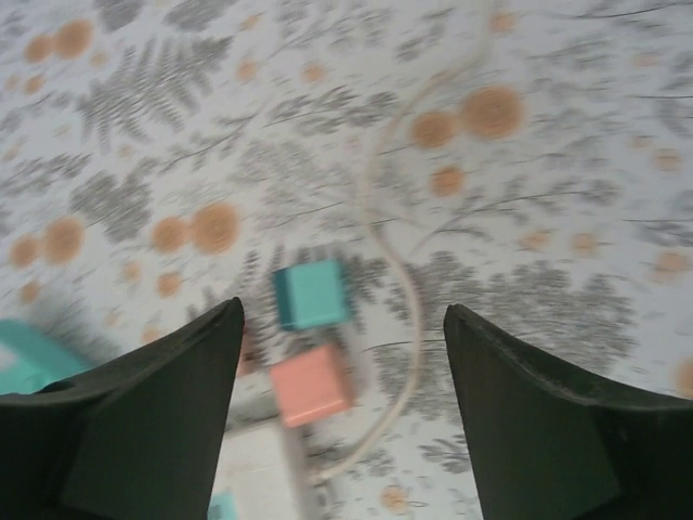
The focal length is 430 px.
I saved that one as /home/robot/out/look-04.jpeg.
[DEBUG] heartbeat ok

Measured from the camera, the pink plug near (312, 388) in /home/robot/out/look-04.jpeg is 0.258 metres away.
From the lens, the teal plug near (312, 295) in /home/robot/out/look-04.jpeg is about 0.269 metres away.
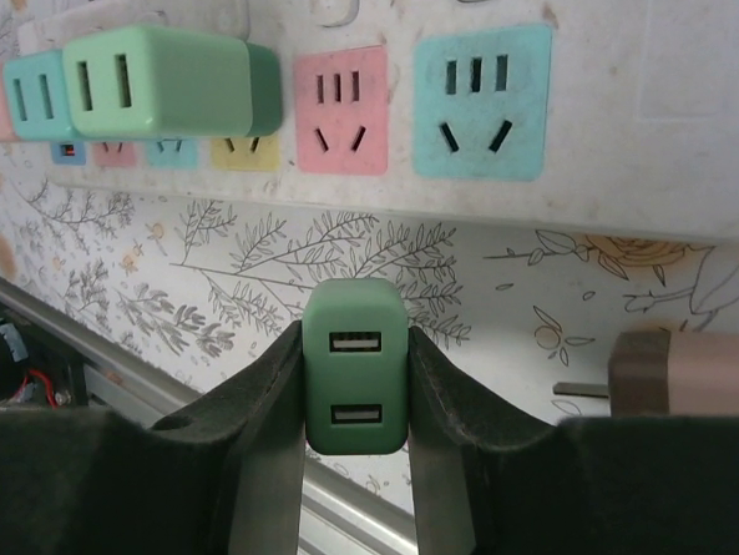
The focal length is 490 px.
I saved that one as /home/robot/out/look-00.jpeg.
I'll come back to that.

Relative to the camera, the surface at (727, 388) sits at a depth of 0.106 metres.
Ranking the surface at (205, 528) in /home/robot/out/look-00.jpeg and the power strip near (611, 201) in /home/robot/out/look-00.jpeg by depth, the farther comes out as the power strip near (611, 201) in /home/robot/out/look-00.jpeg.
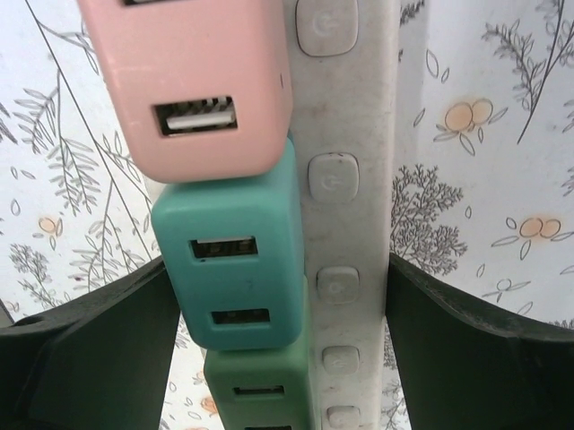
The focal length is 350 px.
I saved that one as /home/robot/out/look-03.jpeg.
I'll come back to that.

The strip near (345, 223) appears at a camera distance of 0.115 metres.
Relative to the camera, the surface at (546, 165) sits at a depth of 0.134 metres.
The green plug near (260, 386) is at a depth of 0.097 metres.
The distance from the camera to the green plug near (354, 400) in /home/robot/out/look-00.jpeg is 0.120 metres.
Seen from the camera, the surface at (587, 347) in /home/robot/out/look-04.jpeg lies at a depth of 0.250 metres.
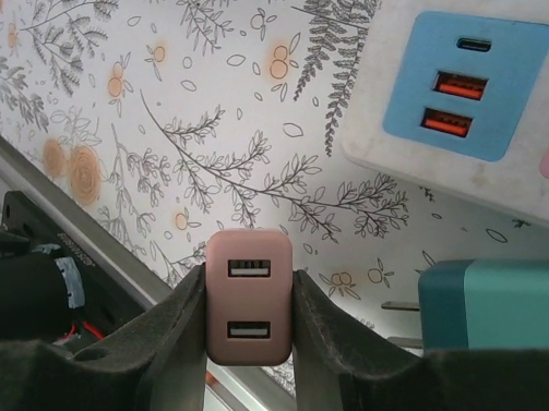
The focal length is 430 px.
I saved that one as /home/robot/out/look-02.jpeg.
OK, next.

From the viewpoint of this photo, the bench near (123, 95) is 0.249 metres away.
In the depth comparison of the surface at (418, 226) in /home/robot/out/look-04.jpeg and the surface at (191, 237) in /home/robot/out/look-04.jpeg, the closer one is the surface at (418, 226) in /home/robot/out/look-04.jpeg.
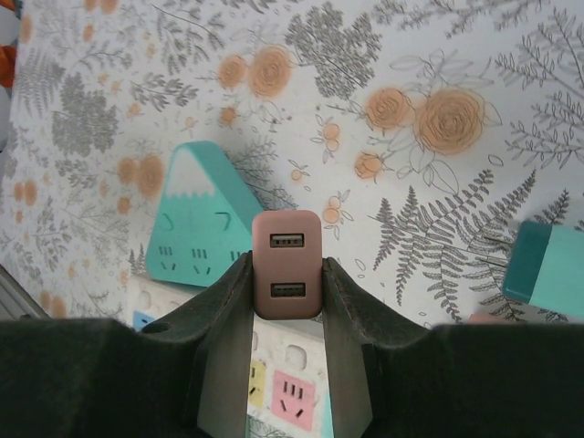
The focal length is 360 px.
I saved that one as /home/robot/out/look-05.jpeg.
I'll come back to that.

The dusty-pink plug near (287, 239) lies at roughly 0.129 metres from the camera.
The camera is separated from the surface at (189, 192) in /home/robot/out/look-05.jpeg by 0.282 metres.
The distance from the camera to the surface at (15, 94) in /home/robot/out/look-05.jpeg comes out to 0.546 metres.
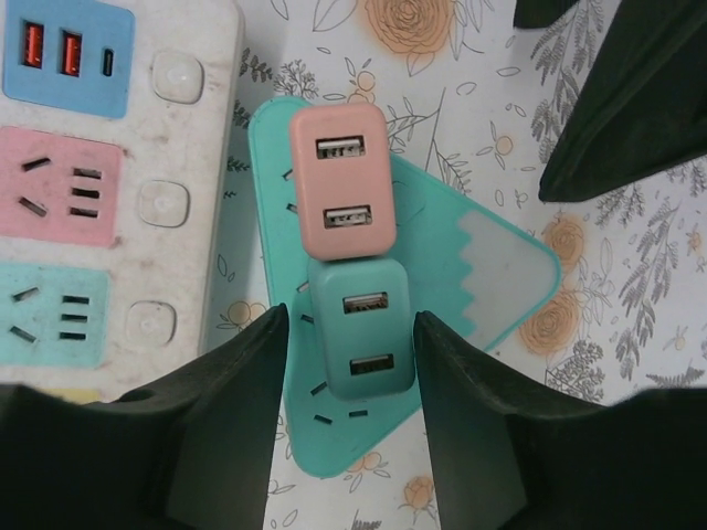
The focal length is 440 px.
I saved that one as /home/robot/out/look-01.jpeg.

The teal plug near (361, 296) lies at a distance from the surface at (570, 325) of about 0.175 metres.
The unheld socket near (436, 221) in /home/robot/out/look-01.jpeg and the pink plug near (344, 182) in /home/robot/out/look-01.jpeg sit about 0.061 metres from each other.
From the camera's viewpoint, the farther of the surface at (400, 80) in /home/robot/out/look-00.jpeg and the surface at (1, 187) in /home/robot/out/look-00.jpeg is the surface at (1, 187) in /home/robot/out/look-00.jpeg.
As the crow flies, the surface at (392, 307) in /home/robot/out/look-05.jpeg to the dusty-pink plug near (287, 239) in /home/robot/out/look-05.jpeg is 0.141 metres.
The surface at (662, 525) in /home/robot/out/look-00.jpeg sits 0.031 metres from the camera.
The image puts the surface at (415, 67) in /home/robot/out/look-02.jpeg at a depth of 0.122 metres.
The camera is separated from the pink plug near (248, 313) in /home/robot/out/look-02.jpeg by 0.123 metres.
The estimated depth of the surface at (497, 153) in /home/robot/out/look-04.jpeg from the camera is 0.281 metres.
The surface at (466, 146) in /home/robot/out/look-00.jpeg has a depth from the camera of 0.121 metres.
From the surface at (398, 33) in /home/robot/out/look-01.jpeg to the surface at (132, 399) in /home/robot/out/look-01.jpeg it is 0.182 metres.
